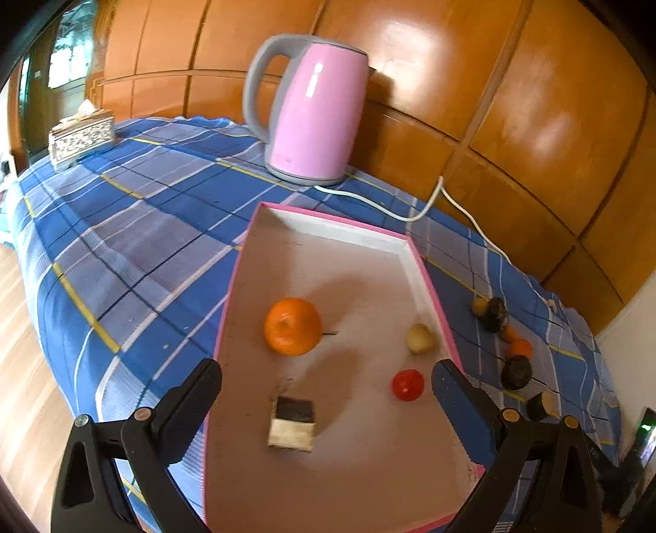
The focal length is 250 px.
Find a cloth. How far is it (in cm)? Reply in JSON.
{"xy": [128, 241], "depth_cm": 20.9}
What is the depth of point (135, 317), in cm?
16.1
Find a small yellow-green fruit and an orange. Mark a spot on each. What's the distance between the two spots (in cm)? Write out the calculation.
Small yellow-green fruit: at (420, 339), depth ~ 20.8 cm
Orange: at (292, 324), depth ~ 16.5 cm
Difference across the image ~ 10.8 cm
Depth difference = 20.8 - 16.5 = 4.3 cm
Straight-line distance = sqrt(difference across the image**2 + depth difference**2) = sqrt(10.8**2 + 4.3**2) = 11.6 cm
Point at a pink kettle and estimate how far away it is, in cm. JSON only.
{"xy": [308, 139], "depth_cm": 33.0}
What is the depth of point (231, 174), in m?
0.355
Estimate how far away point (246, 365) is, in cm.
16.8
